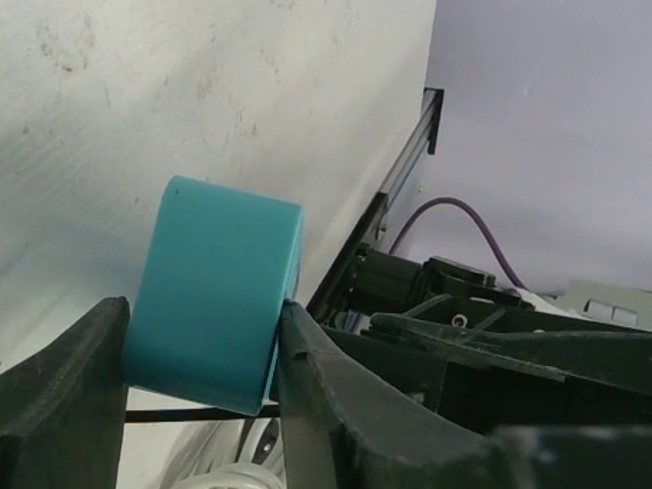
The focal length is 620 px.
Question: the depth at pixel (362, 202) (mm)? Roughly is fine. Reply in plain English.
Answer: The camera is separated from pixel (362, 202) by 584 mm.

Question: between pixel (605, 110) and pixel (99, 283) which is further from camera
Reply in plain English.
Answer: Seen from the camera, of pixel (605, 110) and pixel (99, 283) the further one is pixel (605, 110).

Question: Is pixel (230, 293) in excess of 260 mm from the lens? Answer yes or no.
Answer: no

Question: How much distance separates the camera from pixel (548, 139) (mm)? Roughly is fine. Reply in plain English.
Answer: The camera is separated from pixel (548, 139) by 774 mm.

Question: Looking at this photo, what's the depth of pixel (606, 388) (mm)? Roughly is fine. Reply in plain English.
Answer: From the viewpoint of this photo, pixel (606, 388) is 225 mm away.

